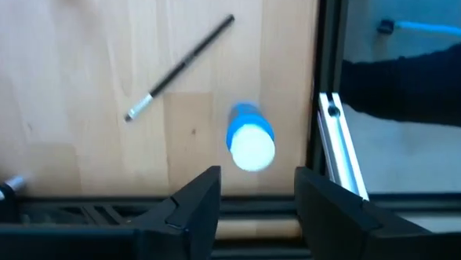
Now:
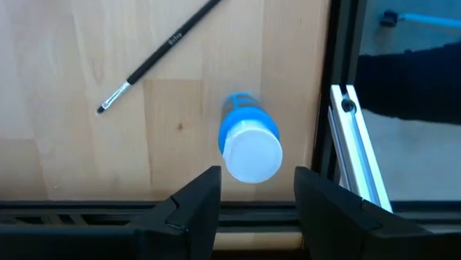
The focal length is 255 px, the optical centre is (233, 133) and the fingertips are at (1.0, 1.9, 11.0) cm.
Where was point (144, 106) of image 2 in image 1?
[164, 115]
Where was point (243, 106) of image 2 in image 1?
[245, 113]
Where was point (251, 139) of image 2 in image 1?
[251, 140]
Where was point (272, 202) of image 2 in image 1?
[272, 195]
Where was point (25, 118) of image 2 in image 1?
[66, 125]
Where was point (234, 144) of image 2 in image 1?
[237, 145]
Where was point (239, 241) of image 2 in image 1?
[243, 229]
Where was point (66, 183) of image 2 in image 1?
[97, 180]
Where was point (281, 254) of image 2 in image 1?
[282, 240]
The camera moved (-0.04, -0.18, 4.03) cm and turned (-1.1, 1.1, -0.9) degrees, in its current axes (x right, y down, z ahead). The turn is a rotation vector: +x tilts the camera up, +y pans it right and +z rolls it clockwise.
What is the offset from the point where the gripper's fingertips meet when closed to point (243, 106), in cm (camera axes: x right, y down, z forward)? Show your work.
In image 1: (245, 113)
Lens distortion: small
Corrected for the turn = (245, 113) rotated by (1.1, -1.1, 0.9) degrees = (240, 108)
Shift in x = 240 - 243 = -3 px, too small to triangulate
Depth by eye: about 16.0 cm
Right of the camera = (x - centre x) * depth / focal length = (243 - 233) * 16.0 / 255 = 0.6 cm
Down from the camera = (y - centre y) * depth / focal length = (106 - 133) * 16.0 / 255 = -1.7 cm
From the fingertips = (right, down, depth) - fingertips = (0.6, -1.7, 16.0) - (1.0, 1.9, 11.0) = (-0.4, -3.6, 5.0) cm
Would closing now pinch that exact spot? no
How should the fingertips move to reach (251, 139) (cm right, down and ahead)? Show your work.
In image 1: (251, 140)
Lens distortion: small
Corrected for the turn = (251, 140) rotated by (1.1, -1.1, 0.9) degrees = (246, 135)
Shift in x = 246 - 251 = -5 px, too small to triangulate
Depth by eye: about 11.4 cm
Right of the camera = (x - centre x) * depth / focal length = (251 - 233) * 11.4 / 255 = 0.8 cm
Down from the camera = (y - centre y) * depth / focal length = (139 - 133) * 11.4 / 255 = 0.3 cm
From the fingertips = (right, down, depth) - fingertips = (0.8, 0.3, 11.4) - (1.0, 1.9, 11.0) = (-0.2, -1.6, 0.4) cm
Would closing now pinch that exact spot? maybe
